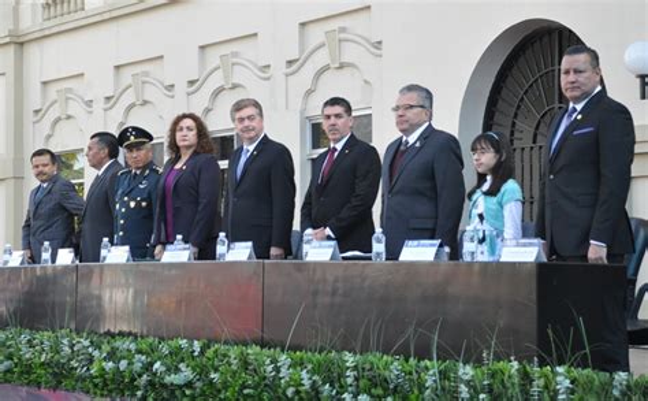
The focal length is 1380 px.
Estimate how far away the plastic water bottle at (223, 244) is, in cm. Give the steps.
Opposite edges: (223, 231), (221, 260)
Real size ≈ 13.7 cm
Size in the image = √((223 - 221)² + (260 - 231)²) = 29 px
Distance from the camera = focal length · real size / size in the image = 1380 · 13.7 / 29 = 651.9 cm
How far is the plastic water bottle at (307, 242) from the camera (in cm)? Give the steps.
Opposite edges: (306, 229), (305, 259)
Real size ≈ 13.1 cm
Size in the image = √((306 - 305)² + (259 - 229)²) = 30 px
Distance from the camera = focal length · real size / size in the image = 1380 · 13.1 / 30 = 602.6 cm
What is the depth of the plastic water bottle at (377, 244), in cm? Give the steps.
Opposite edges: (378, 227), (378, 261)
Real size ≈ 13.7 cm
Size in the image = 261 - 227 = 34 px
Distance from the camera = focal length · real size / size in the image = 1380 · 13.7 / 34 = 556.1 cm
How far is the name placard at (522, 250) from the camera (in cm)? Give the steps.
Opposite edges: (499, 254), (545, 254)
Real size ≈ 15.2 cm
Size in the image = 545 - 499 = 46 px
Distance from the camera = focal length · real size / size in the image = 1380 · 15.2 / 46 = 456.0 cm
